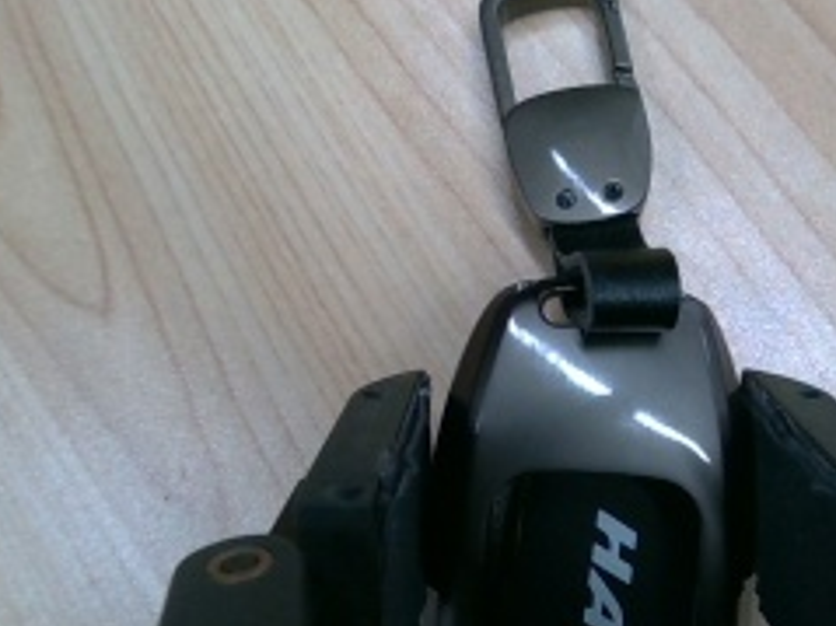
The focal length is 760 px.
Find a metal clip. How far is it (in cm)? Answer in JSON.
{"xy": [575, 131], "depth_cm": 11.0}
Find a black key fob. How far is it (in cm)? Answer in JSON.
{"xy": [585, 554], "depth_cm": 8.0}
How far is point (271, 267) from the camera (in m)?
0.120
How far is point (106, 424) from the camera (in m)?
0.120
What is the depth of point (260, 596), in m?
0.063
